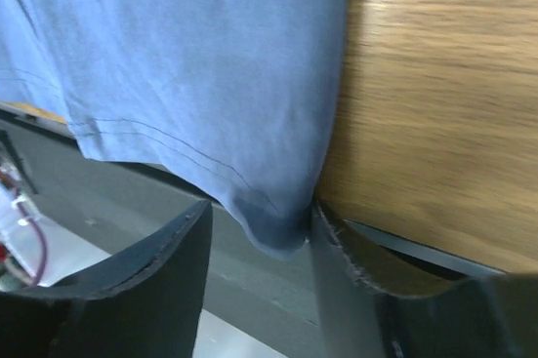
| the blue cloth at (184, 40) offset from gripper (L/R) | 23 mm to the left |
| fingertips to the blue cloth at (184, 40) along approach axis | 26 mm |
